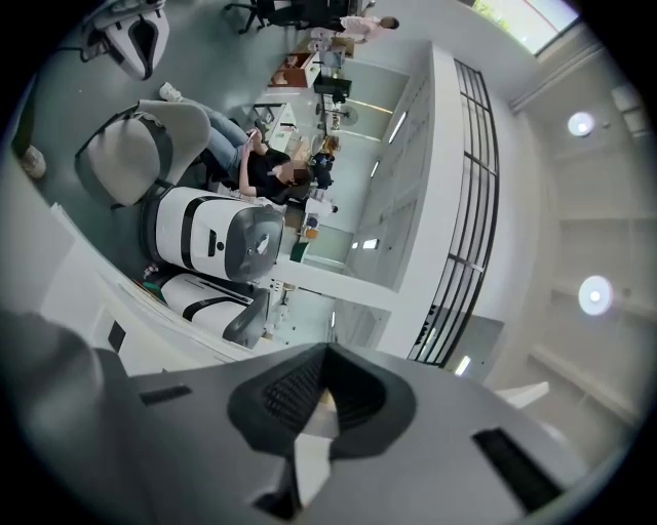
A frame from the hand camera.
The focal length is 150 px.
Input: Looking at this photo, what's the depth of point 445,337? (in m) Round it.
Output: Looks like 1.87 m.
Input: depth of point 257,183
(in m) Round it.
Output: Its depth is about 1.17 m.
Input: Let me know the depth of point 211,162. (in m) Round it.
Output: It's 0.90 m away.
Input: Is it the case that point 456,297 lies farther from the camera than point 232,300? Answer yes or no.
Output: yes
Input: does the camera sit more than 0.5 m from point 257,267
Answer yes or no.
Output: yes
